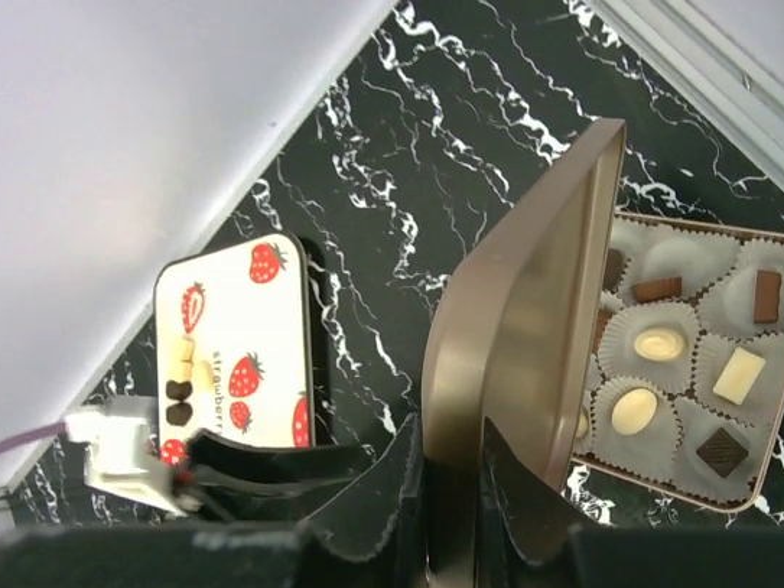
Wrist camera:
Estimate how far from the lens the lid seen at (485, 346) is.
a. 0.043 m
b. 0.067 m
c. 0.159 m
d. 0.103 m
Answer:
d. 0.103 m
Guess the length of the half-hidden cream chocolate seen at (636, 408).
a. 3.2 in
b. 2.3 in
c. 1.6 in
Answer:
c. 1.6 in
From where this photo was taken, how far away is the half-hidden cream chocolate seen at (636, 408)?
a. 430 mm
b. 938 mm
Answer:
a. 430 mm
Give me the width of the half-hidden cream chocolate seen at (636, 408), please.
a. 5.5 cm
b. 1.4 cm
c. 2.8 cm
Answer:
c. 2.8 cm
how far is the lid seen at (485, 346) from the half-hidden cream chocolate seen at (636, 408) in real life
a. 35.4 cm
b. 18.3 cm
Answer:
a. 35.4 cm
